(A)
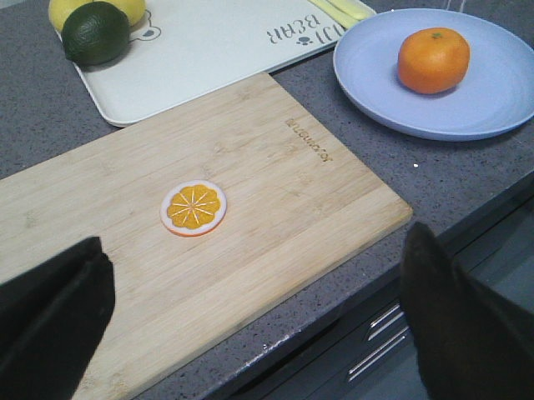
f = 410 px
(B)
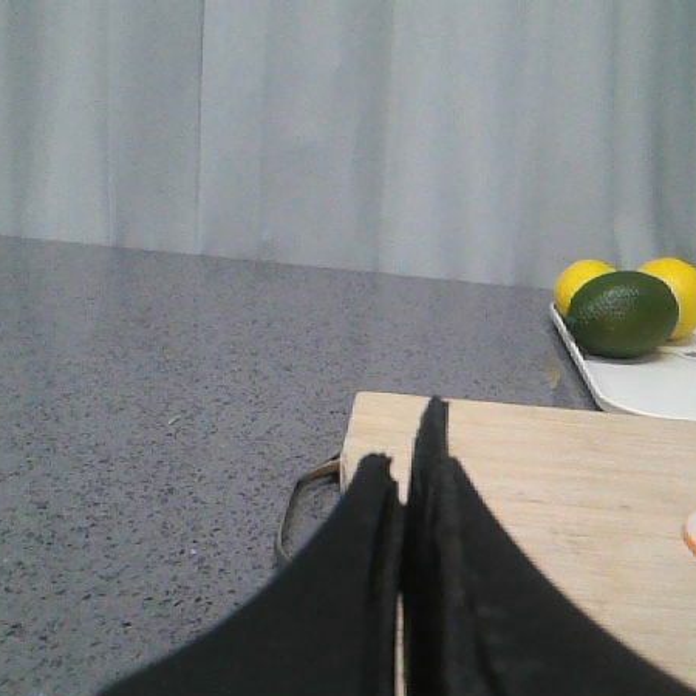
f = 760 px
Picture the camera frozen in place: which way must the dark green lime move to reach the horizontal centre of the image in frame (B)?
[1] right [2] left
2
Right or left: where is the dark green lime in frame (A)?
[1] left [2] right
1
